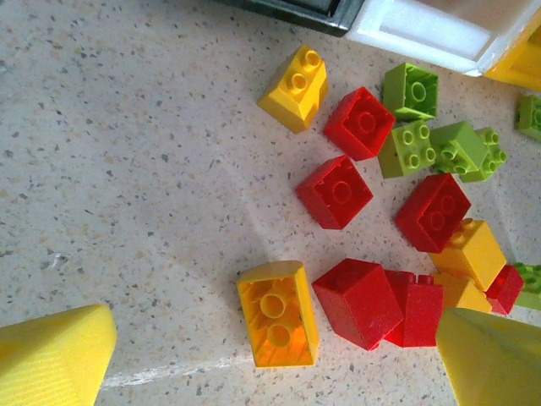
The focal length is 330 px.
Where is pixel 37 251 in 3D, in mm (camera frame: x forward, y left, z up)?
(147, 105, -22)

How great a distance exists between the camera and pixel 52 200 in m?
0.15

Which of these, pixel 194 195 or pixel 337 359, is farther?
pixel 337 359

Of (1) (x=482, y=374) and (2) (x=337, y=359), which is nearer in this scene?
(1) (x=482, y=374)

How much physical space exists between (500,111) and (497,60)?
8.1 centimetres

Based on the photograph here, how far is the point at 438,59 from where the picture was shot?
0.713ft

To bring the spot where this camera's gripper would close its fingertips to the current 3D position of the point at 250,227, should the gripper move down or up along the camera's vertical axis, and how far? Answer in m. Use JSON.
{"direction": "up", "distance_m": 0.020}

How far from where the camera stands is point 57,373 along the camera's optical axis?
0.232 feet

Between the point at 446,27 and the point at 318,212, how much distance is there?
143mm

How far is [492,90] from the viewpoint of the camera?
0.946 feet

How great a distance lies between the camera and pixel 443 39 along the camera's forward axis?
20.9cm

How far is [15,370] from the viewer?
0.06m

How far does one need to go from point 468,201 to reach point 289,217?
0.13 m

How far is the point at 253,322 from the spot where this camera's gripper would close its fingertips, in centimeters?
8.2

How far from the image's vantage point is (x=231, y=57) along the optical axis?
18.9 centimetres

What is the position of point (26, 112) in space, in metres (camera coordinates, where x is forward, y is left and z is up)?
(0.148, 0.111, 0.041)

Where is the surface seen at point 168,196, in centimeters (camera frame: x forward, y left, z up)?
(17.2, 5.3, 0.3)

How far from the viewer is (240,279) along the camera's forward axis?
0.563 ft

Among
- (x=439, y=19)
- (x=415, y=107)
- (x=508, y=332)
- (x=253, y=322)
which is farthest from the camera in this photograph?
(x=415, y=107)

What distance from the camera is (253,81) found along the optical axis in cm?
19.4

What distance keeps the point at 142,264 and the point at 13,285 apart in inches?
2.12

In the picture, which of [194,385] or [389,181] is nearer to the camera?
[194,385]

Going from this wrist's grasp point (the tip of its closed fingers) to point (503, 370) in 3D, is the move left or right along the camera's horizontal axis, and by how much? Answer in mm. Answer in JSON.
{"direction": "right", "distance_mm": 47}

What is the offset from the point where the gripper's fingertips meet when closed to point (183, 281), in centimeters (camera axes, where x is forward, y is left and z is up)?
(8.0, 4.7, -0.7)

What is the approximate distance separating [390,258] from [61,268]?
19.8 cm

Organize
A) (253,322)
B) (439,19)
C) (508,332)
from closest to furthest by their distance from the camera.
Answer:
(508,332) < (253,322) < (439,19)
